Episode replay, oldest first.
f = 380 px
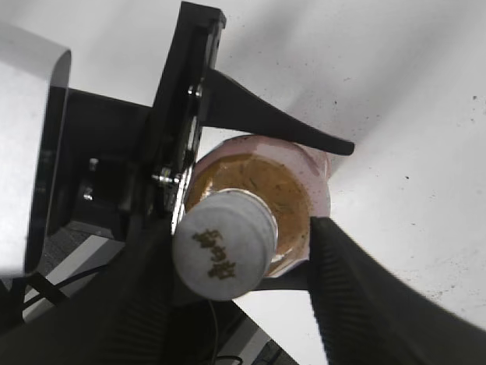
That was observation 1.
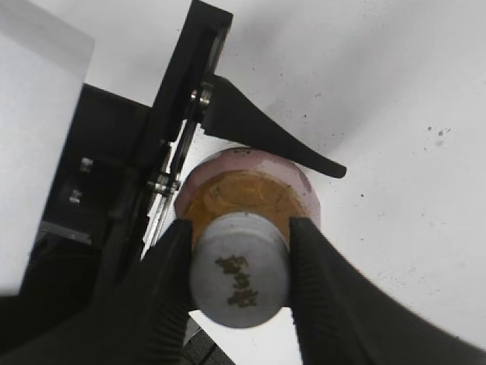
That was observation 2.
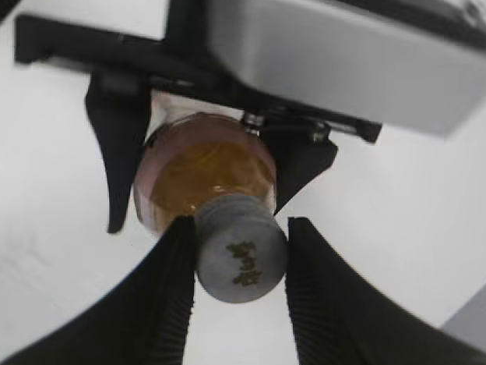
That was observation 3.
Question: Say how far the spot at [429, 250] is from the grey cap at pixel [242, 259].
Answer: about 38.8 centimeters

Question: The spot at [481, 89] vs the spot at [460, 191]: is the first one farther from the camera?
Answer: no

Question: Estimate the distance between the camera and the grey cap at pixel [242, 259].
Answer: about 11.1 centimeters

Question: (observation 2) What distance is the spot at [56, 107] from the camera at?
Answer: about 8.8 centimeters

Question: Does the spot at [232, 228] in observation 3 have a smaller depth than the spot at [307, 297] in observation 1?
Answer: yes

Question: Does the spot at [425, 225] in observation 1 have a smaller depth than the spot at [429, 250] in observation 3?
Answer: yes

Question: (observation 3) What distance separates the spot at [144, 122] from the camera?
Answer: about 14.3 centimeters

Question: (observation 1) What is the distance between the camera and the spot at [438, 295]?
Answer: about 30.9 centimeters

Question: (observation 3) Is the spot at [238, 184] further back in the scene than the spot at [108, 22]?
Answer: no

